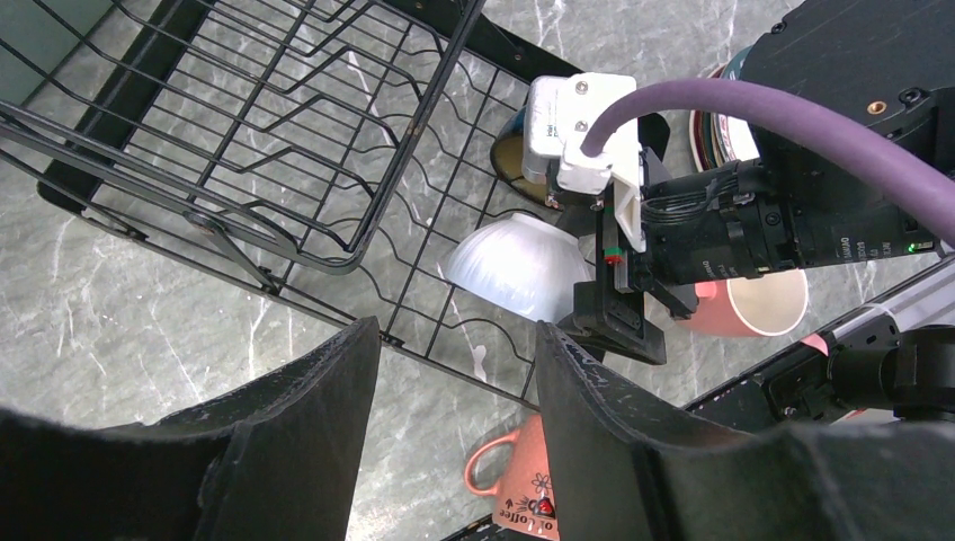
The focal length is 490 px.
Query: Is the small bowl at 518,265 on the gripper's right or left side?
Result: right
Query: Do you know how far the fingertips are from the mug at 525,510? Use cm. No need to be exact.
Result: 27 centimeters
Query: What's the approach-axis offset to the small bowl from the fingertips? Use cm. No need to be exact.
Result: 13 centimeters
